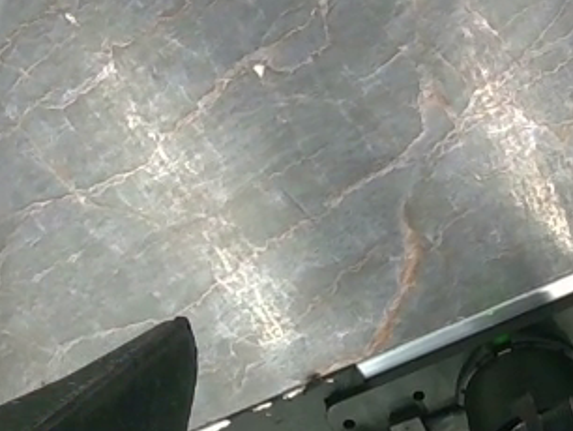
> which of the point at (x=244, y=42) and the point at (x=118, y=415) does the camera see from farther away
The point at (x=244, y=42).
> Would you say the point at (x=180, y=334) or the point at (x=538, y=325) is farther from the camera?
The point at (x=538, y=325).
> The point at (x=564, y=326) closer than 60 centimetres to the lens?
Yes.
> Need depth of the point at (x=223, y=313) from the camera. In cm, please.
About 37.1 centimetres.
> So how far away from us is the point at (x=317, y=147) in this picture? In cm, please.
About 33.5 centimetres.
